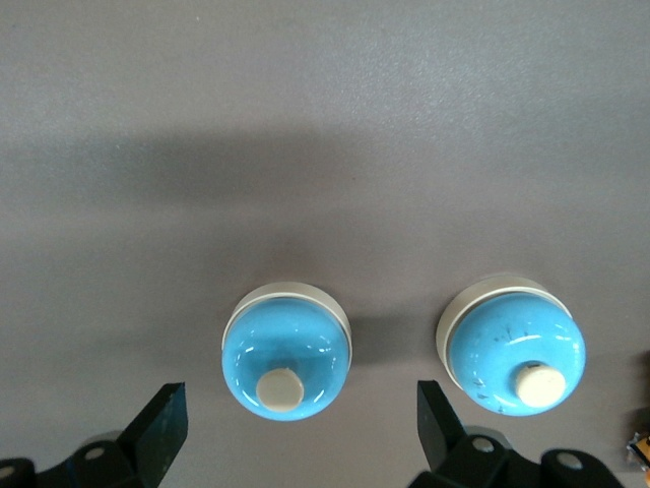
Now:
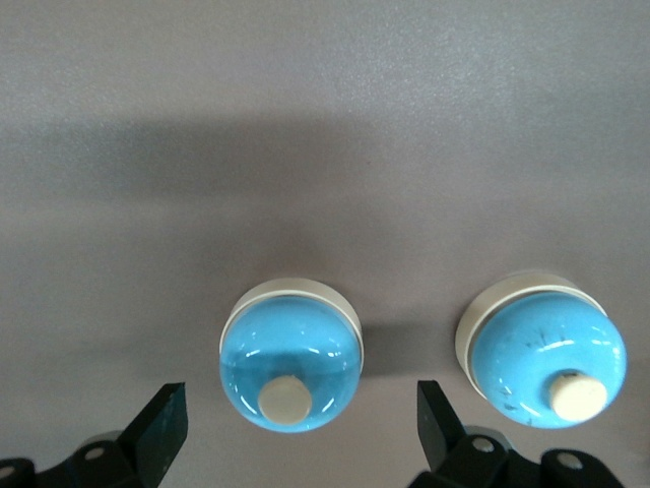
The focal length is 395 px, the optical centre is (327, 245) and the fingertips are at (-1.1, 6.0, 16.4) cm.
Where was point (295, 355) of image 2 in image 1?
[289, 350]
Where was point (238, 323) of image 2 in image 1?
[238, 322]
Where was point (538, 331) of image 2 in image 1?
[505, 327]
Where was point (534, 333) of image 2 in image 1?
[501, 329]
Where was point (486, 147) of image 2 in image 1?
[458, 164]
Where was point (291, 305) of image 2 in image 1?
[286, 306]
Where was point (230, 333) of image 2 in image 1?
[231, 332]
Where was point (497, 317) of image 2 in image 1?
[470, 316]
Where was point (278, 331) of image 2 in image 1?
[274, 329]
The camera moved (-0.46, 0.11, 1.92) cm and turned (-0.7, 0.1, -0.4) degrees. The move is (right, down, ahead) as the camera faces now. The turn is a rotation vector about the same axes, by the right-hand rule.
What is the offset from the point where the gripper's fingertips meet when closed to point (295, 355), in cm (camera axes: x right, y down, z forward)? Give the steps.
Match in image 1: (289, 350)
Lens distortion: small
Corrected for the turn = (289, 350) rotated by (0.7, -0.1, 0.4) degrees = (288, 345)
Disparity in y = 345 − 355 = -10 px
Pixels from centre = 345 − 245 = 100 px
Depth = (focal length × move down − pixels from centre × move ahead) / disparity = (395 × 0.11 − 100 × 1.92) / (-10) = (43.45 − 192) / (-10) = -148.55 / (-10) = 14.9 cm
Right of the camera = (x − centre x) × depth / focal length = (295 − 327) × 14.9 / 395 = -1.2 cm
Down from the camera = (y − centre y) × depth / focal length = (355 − 245) × 14.9 / 395 = 4.1 cm
Offset = (right, down, depth) − fingertips = (-1.2, 4.1, 14.9) − (-1.1, 6.0, 16.4) = (-0.1, -1.9, -1.5) cm
Between the fingers? no
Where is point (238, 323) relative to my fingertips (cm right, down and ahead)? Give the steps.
Match in image 1: (238, 322)
Lens distortion: small
Corrected for the turn = (238, 322) rotated by (0.7, -0.1, 0.4) degrees = (237, 316)
Disparity in y = 316 − 323 = -7 px, too small to triangulate
Estimated depth ≈ 15.2 cm
Right of the camera = (x − centre x) × depth / focal length = (238 − 327) × 15.2 / 395 = -3.4 cm
Down from the camera = (y − centre y) × depth / focal length = (323 − 245) × 15.2 / 395 = 3.0 cm
Offset = (right, down, depth) − fingertips = (-3.4, 3.0, 15.2) − (-1.1, 6.0, 16.4) = (-2.3, -3.0, -1.2) cm
Between the fingers? no
